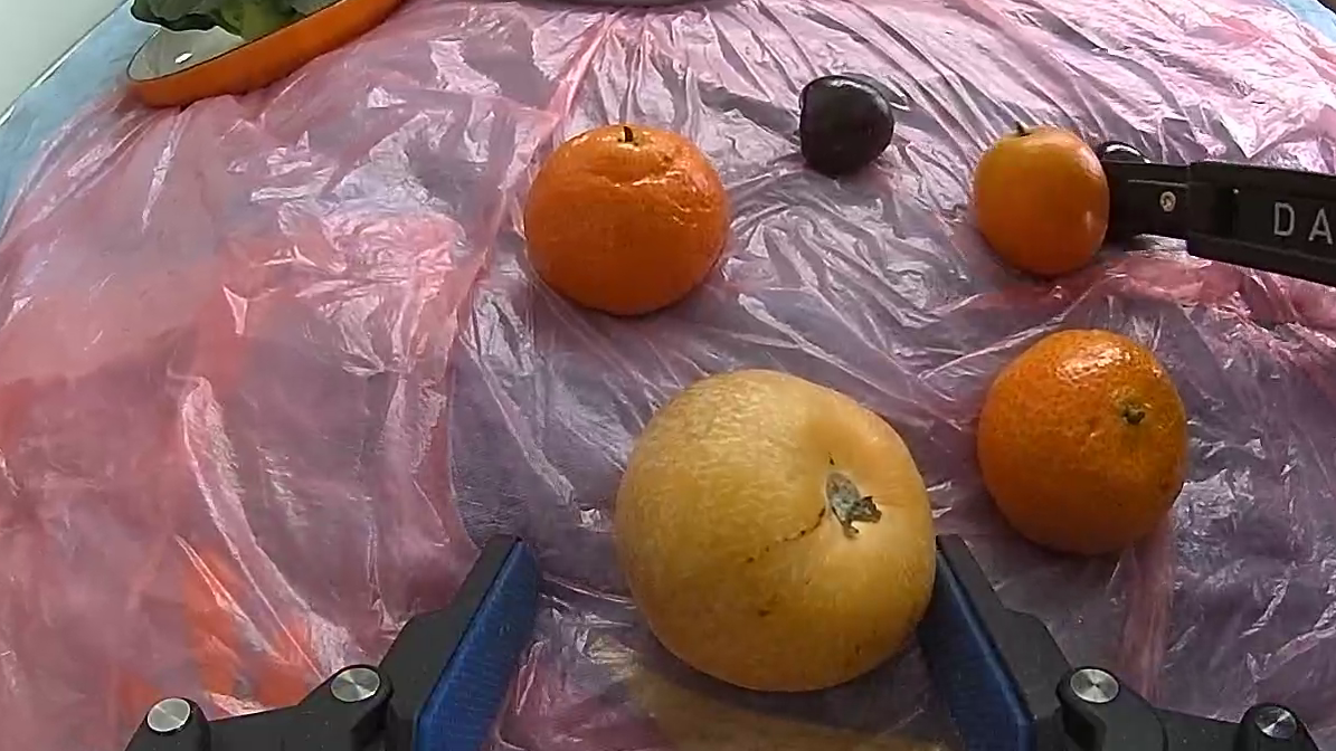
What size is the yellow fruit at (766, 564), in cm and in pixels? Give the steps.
Real size ≈ 4.7 cm
Edges: (728, 682), (825, 389)
Size in pixels = √((825 - 728)² + (682 - 389)²) = 309 px
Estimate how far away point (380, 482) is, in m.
0.112
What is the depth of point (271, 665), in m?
0.091
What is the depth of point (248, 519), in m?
0.103
